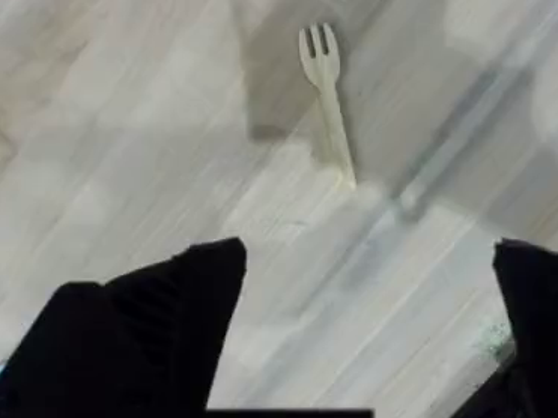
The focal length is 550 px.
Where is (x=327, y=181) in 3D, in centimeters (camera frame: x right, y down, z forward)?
(3.4, -2.0, 39.0)

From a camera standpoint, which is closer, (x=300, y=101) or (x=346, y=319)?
(x=300, y=101)

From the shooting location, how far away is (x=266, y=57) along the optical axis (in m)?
0.369

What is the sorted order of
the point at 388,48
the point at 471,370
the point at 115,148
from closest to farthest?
1. the point at 388,48
2. the point at 115,148
3. the point at 471,370

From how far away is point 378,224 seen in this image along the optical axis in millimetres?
396

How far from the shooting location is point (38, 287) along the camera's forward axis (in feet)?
1.423

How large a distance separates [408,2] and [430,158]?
0.105 metres

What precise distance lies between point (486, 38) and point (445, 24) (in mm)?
29

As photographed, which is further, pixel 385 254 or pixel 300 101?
pixel 385 254

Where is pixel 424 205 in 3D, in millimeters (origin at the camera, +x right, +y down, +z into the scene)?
(106, -3, 388)

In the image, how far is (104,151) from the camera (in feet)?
1.306

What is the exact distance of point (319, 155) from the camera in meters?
0.385

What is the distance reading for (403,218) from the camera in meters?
0.393

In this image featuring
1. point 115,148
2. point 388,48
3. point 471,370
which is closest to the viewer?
point 388,48

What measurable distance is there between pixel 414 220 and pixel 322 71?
0.409 feet

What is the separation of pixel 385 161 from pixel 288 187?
0.071m

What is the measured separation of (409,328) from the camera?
419 mm

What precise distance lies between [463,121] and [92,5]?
0.253 m

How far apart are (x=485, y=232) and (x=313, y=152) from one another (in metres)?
0.140

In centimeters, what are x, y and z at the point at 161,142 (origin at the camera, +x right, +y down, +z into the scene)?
(-7.8, -4.6, 39.3)

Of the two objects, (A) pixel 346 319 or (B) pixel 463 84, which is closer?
(B) pixel 463 84

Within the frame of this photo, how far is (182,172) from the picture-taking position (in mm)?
397

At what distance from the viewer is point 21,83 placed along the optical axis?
1.278 feet
